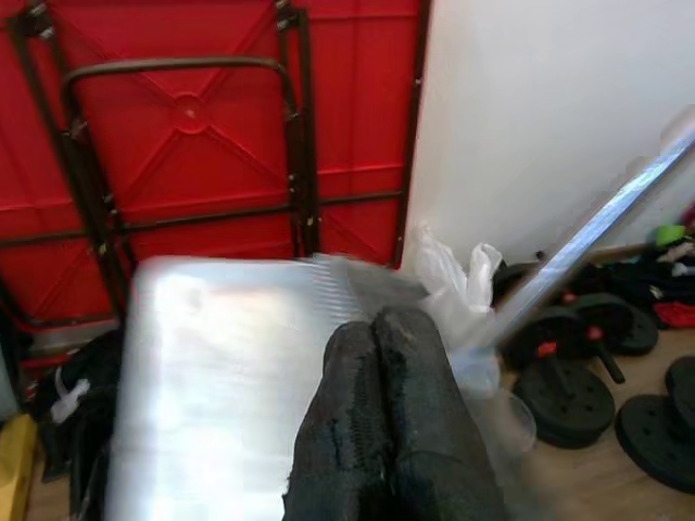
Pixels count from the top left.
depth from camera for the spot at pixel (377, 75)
81.4 cm
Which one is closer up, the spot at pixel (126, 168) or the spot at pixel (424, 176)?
the spot at pixel (126, 168)
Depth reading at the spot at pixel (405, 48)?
80.2 cm
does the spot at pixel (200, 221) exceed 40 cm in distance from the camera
yes
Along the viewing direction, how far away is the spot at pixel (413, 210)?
109.1 cm
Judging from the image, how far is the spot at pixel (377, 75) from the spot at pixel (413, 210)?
36.7 cm
